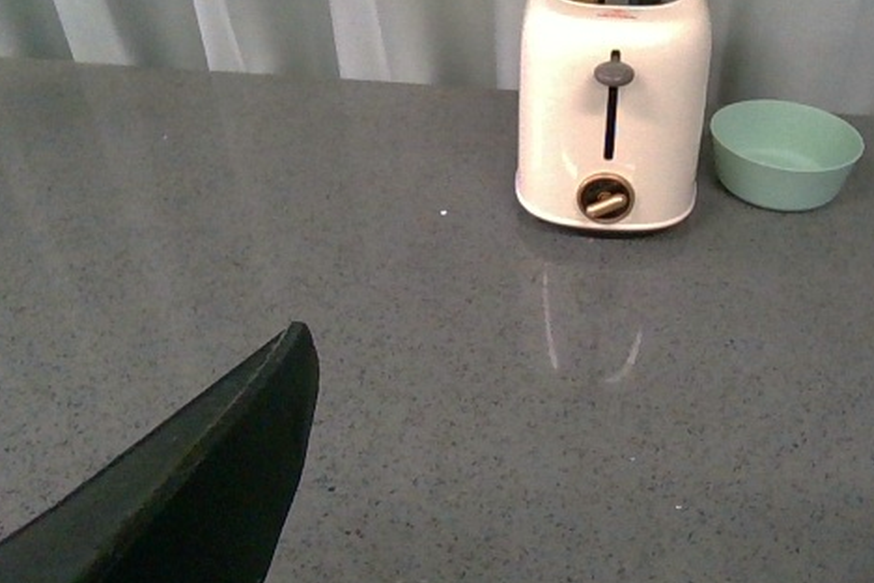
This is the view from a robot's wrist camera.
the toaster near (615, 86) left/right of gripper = Right.
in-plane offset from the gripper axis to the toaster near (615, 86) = Right 3.7 cm, down 10.1 cm.
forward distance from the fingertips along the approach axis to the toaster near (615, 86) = 35.2 cm.
